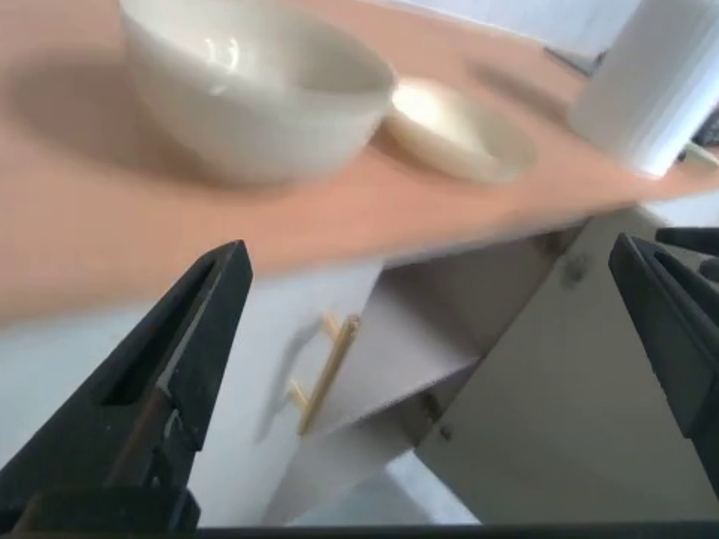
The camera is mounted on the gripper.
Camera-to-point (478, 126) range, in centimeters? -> 46.0 centimetres.
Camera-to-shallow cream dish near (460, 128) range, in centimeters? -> 44.8 centimetres.
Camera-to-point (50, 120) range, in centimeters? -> 26.6 centimetres.
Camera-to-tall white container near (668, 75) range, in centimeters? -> 49.0 centimetres.
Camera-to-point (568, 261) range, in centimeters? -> 59.4 centimetres.
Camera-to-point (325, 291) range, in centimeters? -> 32.0 centimetres.
